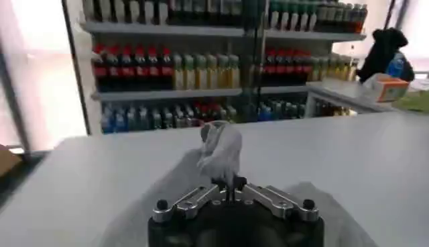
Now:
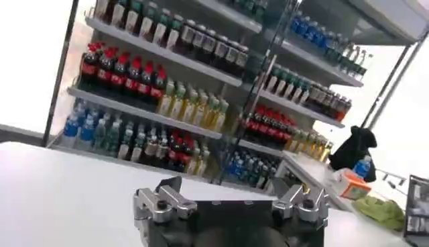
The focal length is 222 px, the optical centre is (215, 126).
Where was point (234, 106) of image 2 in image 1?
[244, 57]
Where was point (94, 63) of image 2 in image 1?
[104, 64]
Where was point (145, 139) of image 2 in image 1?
[173, 118]
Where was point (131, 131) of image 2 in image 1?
[158, 115]
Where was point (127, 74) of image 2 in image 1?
[135, 64]
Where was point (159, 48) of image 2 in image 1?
[155, 26]
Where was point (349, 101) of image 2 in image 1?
[364, 7]
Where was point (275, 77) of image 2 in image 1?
[275, 12]
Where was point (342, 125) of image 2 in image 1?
[362, 36]
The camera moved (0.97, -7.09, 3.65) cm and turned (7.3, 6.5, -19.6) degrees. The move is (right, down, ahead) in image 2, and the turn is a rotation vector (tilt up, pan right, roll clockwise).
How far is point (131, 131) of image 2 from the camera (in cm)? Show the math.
Same point in image 1: (158, 115)
Lens distortion: small
With the camera's turn undone = (158, 115) rotated by (-7.3, -6.5, 19.6) degrees = (133, 119)
Shift in y = 119 − 131 = -12 px
Pixels from centre = 119 − 126 = -7 px
Depth = (focal length × move down − pixels from centre × move ahead) ÷ shift = (222 × (-7.09) − (-7) × 3.65) ÷ (-12) = (-1573.98 − (-25.55)) ÷ (-12) = -1548.43 ÷ (-12) = 129.0 cm
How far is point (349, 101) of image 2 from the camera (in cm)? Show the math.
Same point in image 1: (364, 7)
Lens distortion: small
With the camera's turn undone = (364, 7) rotated by (-7.3, -6.5, 19.6) degrees = (348, 93)
Shift in y = 93 − 101 = -8 px, too small to triangulate
Depth by eye ≈ 170.7 cm
